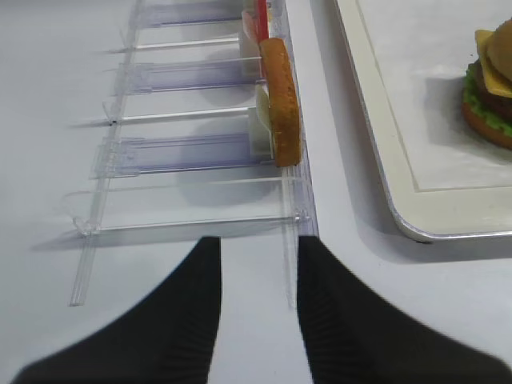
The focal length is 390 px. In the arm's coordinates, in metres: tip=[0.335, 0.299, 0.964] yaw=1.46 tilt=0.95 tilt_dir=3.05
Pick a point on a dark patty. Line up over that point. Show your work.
Dark patty: pixel (498, 104)
Going straight down, the gripper lands at: (263, 361)
Gap right in the picture ≈ 0.212 m
Gap up in the picture ≈ 0.199 m
Picture right, in the arm's axes = (cos(yaw), sin(yaw)) = (cos(1.46), sin(1.46)) = (0.111, 0.994)
Picture up, in the arm's axes = (-sin(yaw), cos(yaw)) = (-0.994, 0.111)
Move = gap right × picture right + gap up × picture up = 0.212 × (0.111, 0.994) + 0.199 × (-0.994, 0.111) = (-0.174, 0.233) m
Goal = tip + move = (0.335, 0.299) + (-0.174, 0.233) = (0.161, 0.532) m
Length of the move = √((-0.174)² + 0.233²) = 0.291 m
Lined up before the move (within 0.02 m)? 0.291 ≥ 0.02, so no
